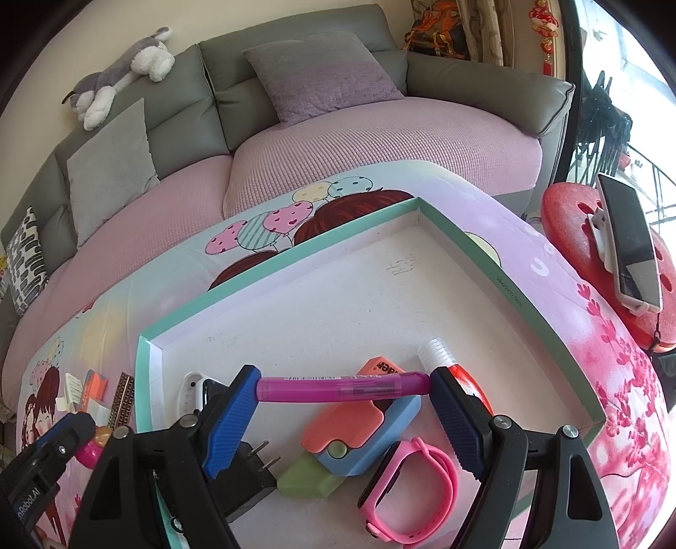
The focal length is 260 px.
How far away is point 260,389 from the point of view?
10.2 centimetres

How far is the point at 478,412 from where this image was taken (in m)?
0.075

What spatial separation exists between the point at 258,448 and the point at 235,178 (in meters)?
0.517

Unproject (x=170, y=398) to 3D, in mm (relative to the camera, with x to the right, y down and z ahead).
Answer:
(-149, 87, 176)

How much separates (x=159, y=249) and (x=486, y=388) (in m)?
0.486

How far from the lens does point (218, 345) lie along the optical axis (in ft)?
0.649

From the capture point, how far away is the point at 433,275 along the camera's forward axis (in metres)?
0.196

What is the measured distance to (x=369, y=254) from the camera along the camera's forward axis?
22.0 centimetres

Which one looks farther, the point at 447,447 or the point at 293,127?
the point at 293,127

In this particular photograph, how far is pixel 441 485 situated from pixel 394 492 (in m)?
0.027

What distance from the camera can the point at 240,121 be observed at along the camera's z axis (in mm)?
667

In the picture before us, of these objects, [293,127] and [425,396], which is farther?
[293,127]

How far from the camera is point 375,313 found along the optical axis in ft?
0.614

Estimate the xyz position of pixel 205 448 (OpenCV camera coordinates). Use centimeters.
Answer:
(-4.1, 4.5, 6.1)

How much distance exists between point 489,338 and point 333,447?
122 mm

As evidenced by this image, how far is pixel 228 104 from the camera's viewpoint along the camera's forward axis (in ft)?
2.079

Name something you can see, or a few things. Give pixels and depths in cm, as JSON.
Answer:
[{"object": "pink wristband", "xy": [406, 490], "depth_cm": 11.5}, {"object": "black plug adapter", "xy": [249, 460], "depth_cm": 12.4}, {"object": "green eraser", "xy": [309, 479], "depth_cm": 11.7}, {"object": "orange-and-blue cutter", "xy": [359, 431], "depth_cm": 12.4}, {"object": "magenta plastic pen", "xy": [321, 387], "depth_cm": 10.6}]
